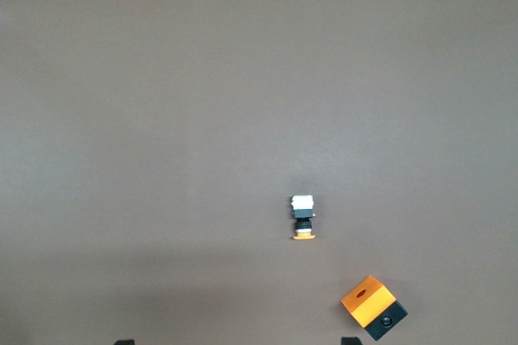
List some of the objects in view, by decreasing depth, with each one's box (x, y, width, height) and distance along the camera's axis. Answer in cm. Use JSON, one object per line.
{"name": "small toy figure", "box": [291, 195, 24, 46], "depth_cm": 60.2}
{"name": "orange and black block", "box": [341, 276, 66, 64], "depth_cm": 56.4}

